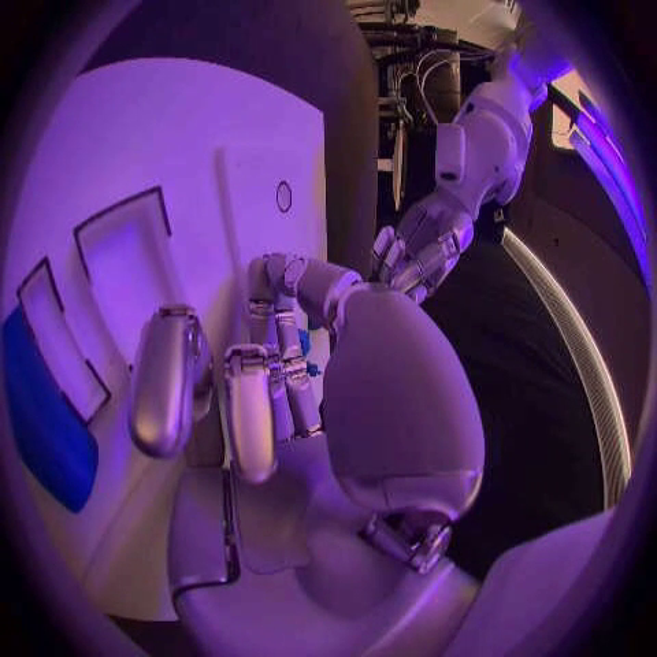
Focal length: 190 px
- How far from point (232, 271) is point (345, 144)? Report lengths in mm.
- Estimated: 266 mm.
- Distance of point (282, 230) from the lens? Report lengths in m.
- Depth: 0.153 m.
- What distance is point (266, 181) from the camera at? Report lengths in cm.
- Maybe 12.1 cm.
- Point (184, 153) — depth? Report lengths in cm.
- It's 6.4 cm away.
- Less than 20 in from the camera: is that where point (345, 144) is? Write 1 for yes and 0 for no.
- 1
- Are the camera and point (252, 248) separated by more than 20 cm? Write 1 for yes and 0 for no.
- 0
